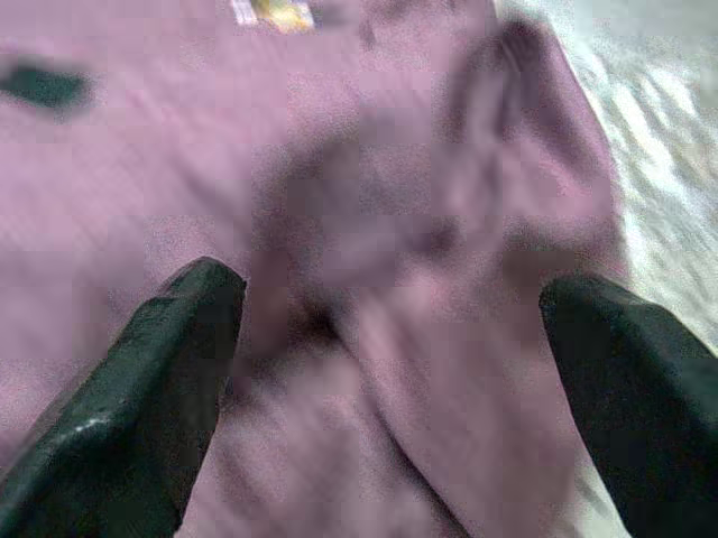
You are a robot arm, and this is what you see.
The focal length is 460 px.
Where along the depth axis is pixel column 163, row 512, counting from the camera? 0.07 metres or so.
Checking: how far is pixel column 153, row 507 from my camera right now? 0.06 metres or so.
I'm wondering how far pixel column 153, row 507 is from pixel column 625, row 103. Best guess: 0.50 metres.
whether pixel column 625, row 103 is farther from the viewer than pixel column 76, row 206 yes
Estimate how far from the lens pixel column 80, row 222 is. Estimated at 0.13 metres.
